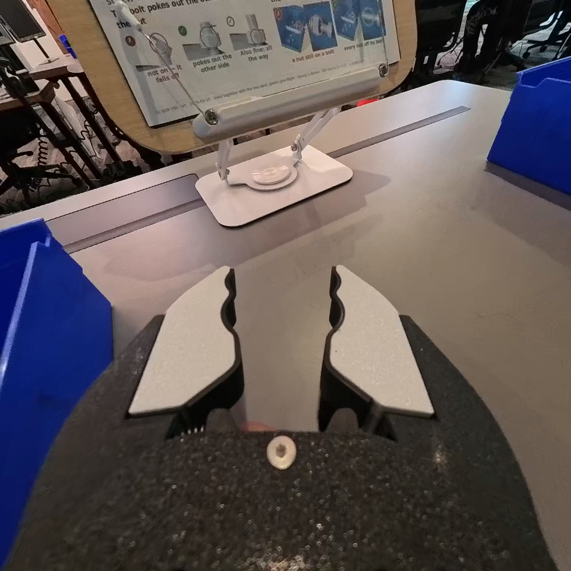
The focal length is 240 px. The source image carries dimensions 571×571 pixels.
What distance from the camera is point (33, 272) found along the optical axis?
15.5 cm

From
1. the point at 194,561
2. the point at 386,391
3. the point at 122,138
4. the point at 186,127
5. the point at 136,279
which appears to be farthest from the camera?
the point at 122,138

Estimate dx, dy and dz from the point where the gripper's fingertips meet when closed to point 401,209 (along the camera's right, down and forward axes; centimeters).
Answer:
(15.3, -9.0, 17.1)

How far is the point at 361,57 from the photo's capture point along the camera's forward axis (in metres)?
0.257

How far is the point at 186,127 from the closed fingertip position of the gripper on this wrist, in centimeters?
17.8

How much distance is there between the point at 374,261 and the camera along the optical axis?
0.264 meters

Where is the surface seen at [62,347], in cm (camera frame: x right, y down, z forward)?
(-14.4, 4.0, 15.5)

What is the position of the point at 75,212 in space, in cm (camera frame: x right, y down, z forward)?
(-34.6, -12.0, 39.4)

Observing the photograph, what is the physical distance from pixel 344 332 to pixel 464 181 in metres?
0.381

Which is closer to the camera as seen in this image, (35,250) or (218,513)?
(218,513)

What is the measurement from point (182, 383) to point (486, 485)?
72 mm

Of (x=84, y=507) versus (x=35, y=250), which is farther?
(x=35, y=250)

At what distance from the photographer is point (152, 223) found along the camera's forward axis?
352mm

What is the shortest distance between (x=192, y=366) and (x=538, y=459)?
0.714ft

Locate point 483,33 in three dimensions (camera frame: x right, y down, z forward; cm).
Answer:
(232.2, -295.8, 281.5)

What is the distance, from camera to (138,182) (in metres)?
0.439

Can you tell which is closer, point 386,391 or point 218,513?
point 218,513

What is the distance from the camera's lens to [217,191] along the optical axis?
38.4cm

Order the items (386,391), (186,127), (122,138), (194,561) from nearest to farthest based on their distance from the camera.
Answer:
(194,561) < (386,391) < (186,127) < (122,138)

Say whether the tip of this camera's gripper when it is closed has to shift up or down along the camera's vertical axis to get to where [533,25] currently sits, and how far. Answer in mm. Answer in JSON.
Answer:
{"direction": "up", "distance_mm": 2475}

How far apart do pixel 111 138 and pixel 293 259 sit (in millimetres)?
3280

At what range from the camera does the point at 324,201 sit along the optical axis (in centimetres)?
34.4

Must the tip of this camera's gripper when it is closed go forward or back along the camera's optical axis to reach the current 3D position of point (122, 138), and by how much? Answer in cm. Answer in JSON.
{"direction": "forward", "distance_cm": 135.8}

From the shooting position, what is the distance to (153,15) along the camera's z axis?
0.623ft

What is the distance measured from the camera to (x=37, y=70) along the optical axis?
140.5 centimetres

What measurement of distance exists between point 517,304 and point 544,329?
0.026m
